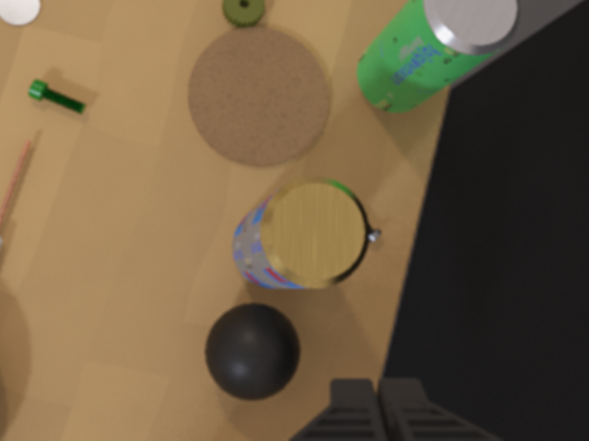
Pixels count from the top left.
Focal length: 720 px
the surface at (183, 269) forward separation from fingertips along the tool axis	283 mm
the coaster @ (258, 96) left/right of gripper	Left
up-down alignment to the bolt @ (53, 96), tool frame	Up 59 mm
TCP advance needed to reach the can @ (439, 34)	217 mm
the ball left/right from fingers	Left 42 mm
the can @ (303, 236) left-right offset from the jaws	Left 15 mm
